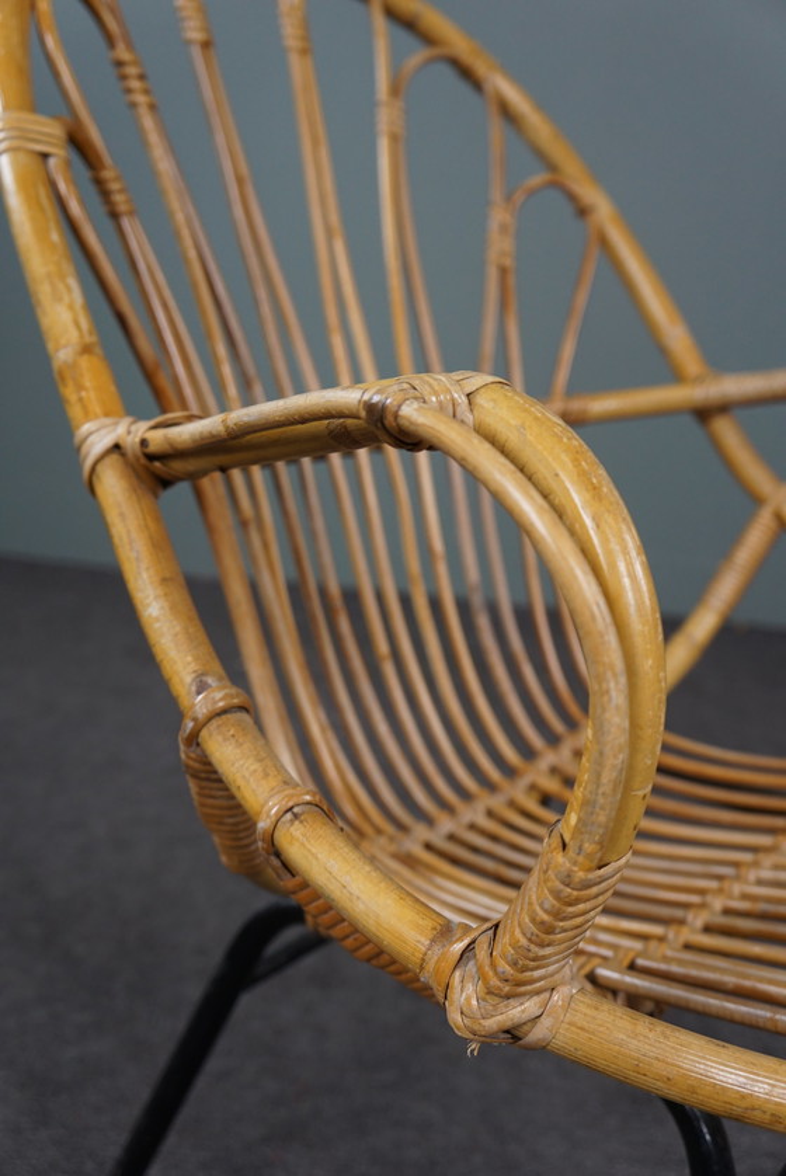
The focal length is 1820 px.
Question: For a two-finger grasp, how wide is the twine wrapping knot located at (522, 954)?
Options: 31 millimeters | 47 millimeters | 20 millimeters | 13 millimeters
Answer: 47 millimeters

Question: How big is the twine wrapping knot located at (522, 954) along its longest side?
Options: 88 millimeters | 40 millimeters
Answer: 88 millimeters

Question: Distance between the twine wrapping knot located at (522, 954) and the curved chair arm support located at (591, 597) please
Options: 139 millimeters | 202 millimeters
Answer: 139 millimeters

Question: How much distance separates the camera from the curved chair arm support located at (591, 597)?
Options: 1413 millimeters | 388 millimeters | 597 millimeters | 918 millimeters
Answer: 597 millimeters

